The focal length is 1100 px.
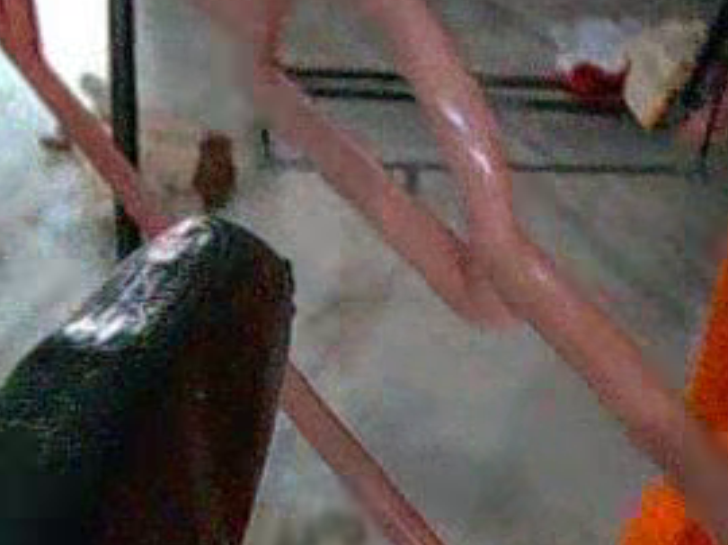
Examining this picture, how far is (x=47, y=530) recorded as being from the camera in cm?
6.6

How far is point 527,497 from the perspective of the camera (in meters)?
0.943

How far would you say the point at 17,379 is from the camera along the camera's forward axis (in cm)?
7.7

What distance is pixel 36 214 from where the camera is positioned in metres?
1.221

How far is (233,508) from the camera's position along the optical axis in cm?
9.3

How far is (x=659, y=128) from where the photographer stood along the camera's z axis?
4.310ft

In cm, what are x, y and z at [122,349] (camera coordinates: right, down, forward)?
(-1.6, 0.5, 7.7)

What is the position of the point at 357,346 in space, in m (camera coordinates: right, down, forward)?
(-0.002, 0.072, 1.074)

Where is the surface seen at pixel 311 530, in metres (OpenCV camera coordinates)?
(-0.039, 0.213, 0.927)

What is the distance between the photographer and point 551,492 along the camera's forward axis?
944mm

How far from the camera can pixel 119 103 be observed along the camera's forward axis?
70.7 centimetres

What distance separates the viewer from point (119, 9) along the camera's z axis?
2.276 ft
